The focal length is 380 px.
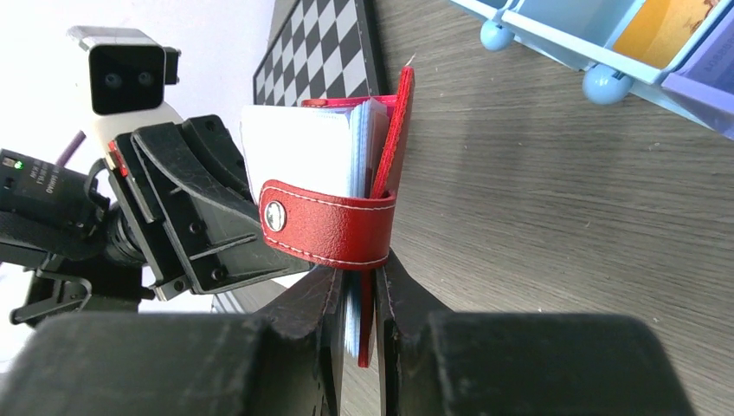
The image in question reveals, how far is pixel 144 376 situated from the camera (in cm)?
3.0

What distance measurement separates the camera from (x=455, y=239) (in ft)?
0.894

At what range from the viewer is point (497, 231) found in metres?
0.245

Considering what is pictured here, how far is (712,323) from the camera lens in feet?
0.509

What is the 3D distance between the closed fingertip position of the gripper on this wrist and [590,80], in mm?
125

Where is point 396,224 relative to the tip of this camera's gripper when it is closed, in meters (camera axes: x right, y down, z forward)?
(0.027, -0.004, 0.180)

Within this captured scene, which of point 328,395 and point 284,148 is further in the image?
point 284,148

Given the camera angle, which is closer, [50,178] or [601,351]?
[601,351]

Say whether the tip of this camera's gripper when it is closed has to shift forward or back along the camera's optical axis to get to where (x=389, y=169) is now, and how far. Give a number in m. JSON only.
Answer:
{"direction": "back", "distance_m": 0.034}

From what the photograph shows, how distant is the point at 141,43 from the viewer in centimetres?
20.8

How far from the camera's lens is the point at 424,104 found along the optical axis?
31.5cm

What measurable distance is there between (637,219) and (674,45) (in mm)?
79

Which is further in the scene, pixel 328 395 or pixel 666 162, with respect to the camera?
pixel 666 162

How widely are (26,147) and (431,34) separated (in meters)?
0.634

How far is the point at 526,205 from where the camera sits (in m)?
0.229

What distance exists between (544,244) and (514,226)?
2.3cm

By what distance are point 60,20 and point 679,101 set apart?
75.9cm

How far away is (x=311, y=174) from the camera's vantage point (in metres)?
0.114

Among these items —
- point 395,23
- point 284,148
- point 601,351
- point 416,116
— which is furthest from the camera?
point 395,23

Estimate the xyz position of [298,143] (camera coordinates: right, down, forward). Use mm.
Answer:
(-22, -20, 115)

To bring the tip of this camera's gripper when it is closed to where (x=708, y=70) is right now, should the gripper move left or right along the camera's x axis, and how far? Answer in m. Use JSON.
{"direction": "right", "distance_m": 0.106}

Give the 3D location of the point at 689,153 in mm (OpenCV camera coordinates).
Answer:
(144, -25, 167)

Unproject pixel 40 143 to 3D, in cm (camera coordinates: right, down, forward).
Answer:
(-51.1, -10.2, 57.6)

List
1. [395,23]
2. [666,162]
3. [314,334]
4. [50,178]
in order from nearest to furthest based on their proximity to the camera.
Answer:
[314,334] → [666,162] → [50,178] → [395,23]

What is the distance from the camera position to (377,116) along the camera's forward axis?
11.7cm

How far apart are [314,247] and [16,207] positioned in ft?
0.727
